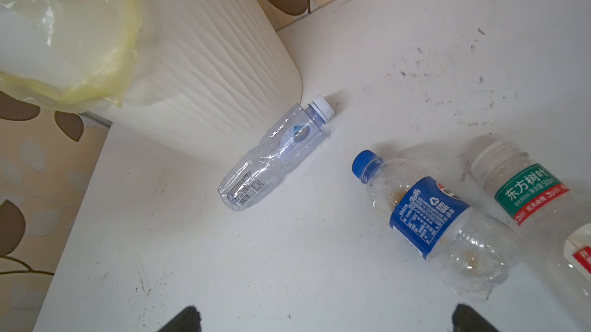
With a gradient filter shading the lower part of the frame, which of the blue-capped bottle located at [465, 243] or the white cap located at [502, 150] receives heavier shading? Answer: the blue-capped bottle
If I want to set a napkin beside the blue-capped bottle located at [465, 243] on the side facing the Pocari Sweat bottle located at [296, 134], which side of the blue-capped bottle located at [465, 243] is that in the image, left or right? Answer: left
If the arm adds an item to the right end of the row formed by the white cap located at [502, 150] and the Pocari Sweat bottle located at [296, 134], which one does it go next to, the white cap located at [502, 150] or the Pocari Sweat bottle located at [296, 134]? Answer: the white cap
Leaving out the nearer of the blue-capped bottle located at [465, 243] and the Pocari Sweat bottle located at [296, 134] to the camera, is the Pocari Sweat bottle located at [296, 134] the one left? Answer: yes
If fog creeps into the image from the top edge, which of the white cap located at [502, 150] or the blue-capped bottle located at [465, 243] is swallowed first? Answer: the white cap
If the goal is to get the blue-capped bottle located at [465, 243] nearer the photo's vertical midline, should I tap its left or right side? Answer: right
